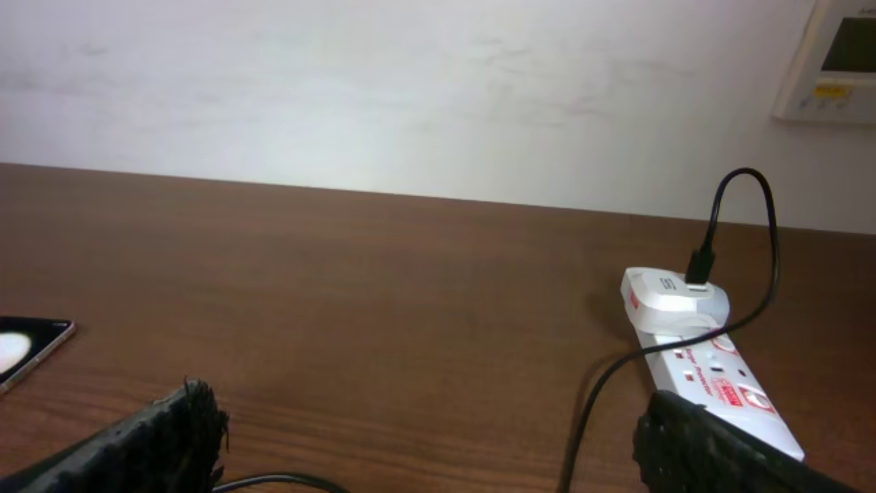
* **TCP lateral offset to the phone:** left 32.0 centimetres
* **camera-to-phone distance:** 34.9 centimetres
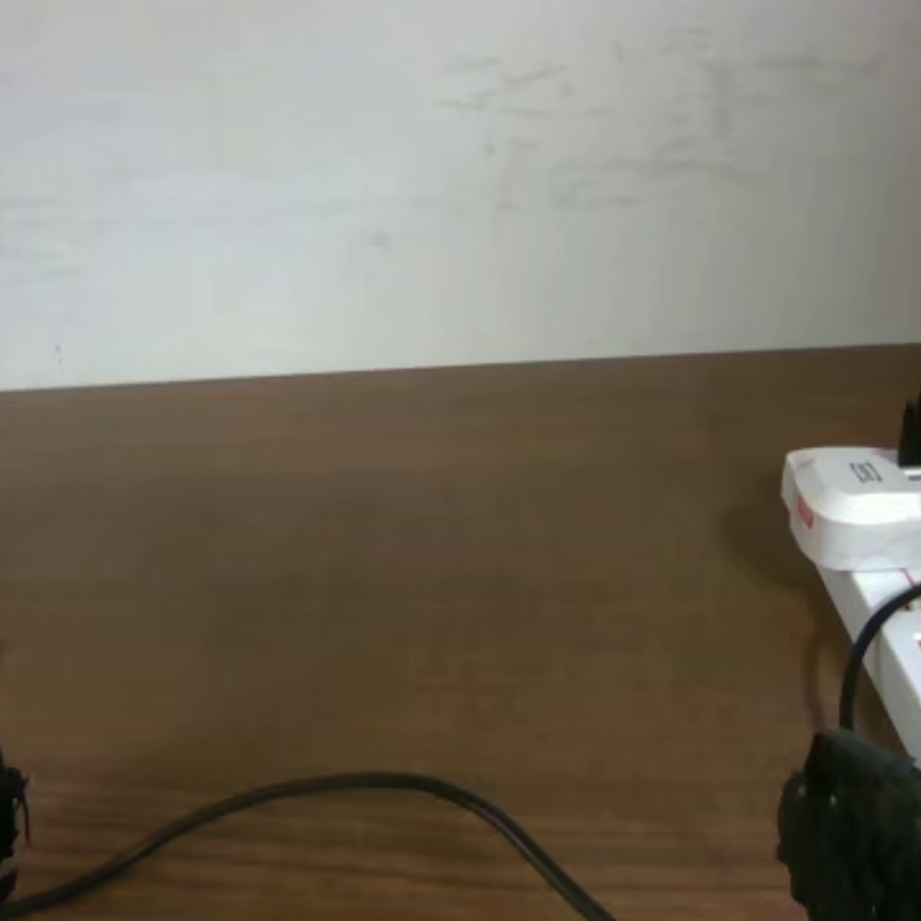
* **TCP lateral offset to the white adapter at [883, 515]:** right 18.8 centimetres
* **camera-to-white adapter at [883, 515] distance:** 32.8 centimetres
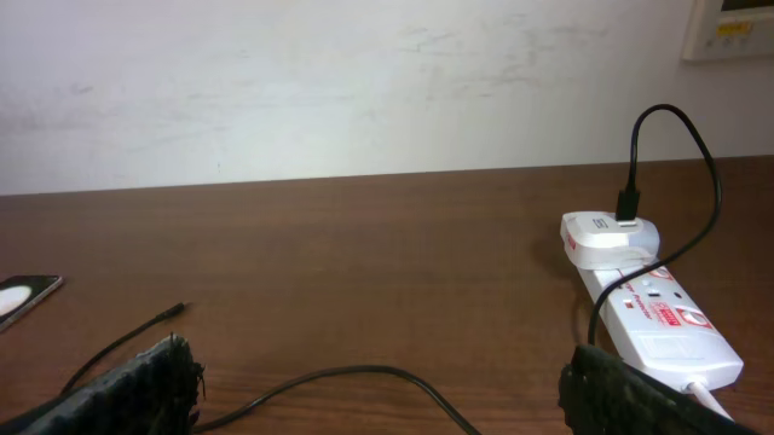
* **TCP lateral offset to the white adapter at [608, 243]:** right 18.8 centimetres
* **camera-to-white adapter at [608, 243] distance:** 32.8 centimetres
